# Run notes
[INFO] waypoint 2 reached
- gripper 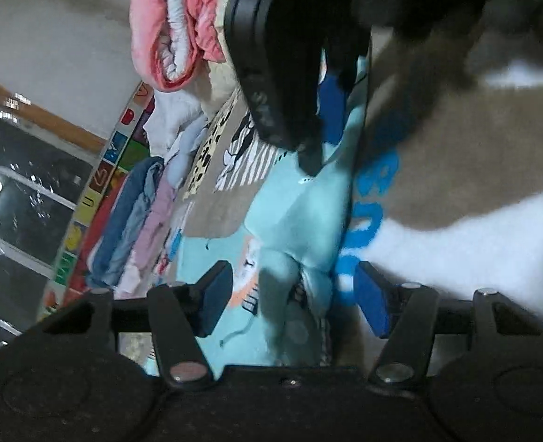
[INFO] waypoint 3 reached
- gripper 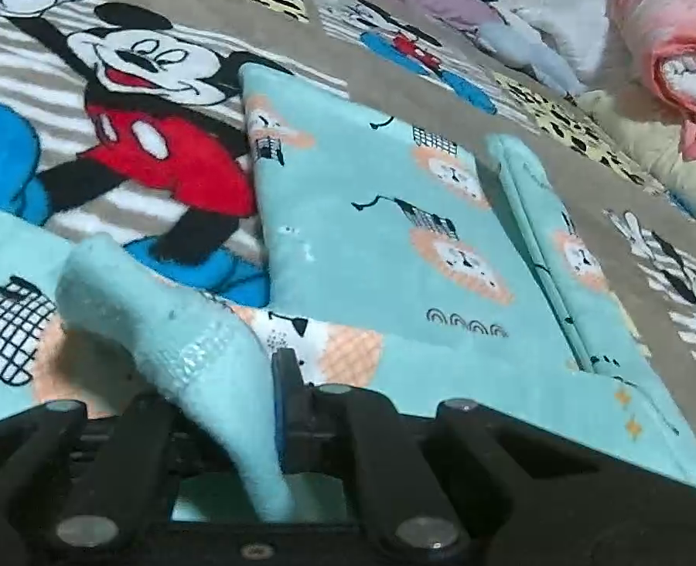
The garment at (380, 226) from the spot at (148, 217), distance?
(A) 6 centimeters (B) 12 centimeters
B
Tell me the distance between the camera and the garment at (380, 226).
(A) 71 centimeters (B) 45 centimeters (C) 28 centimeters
C
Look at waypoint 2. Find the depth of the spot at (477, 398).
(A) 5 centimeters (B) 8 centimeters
A
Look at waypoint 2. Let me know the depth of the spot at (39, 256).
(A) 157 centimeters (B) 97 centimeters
A
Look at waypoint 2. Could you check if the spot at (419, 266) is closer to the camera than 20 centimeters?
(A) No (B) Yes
B
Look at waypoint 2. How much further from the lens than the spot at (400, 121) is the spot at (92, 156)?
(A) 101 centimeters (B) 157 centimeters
B
